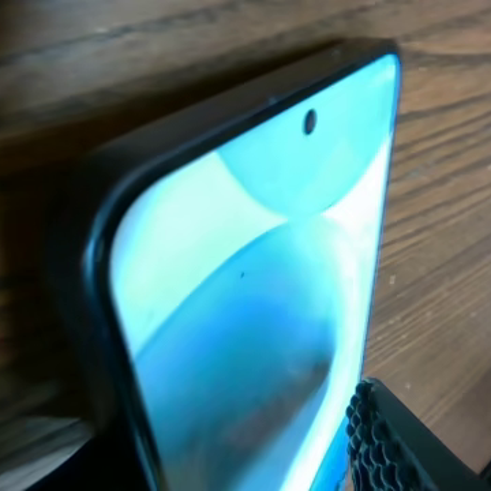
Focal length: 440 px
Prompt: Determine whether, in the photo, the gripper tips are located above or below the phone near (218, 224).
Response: Below.

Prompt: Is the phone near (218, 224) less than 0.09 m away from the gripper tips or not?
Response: Yes.

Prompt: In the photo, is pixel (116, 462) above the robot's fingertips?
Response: No.

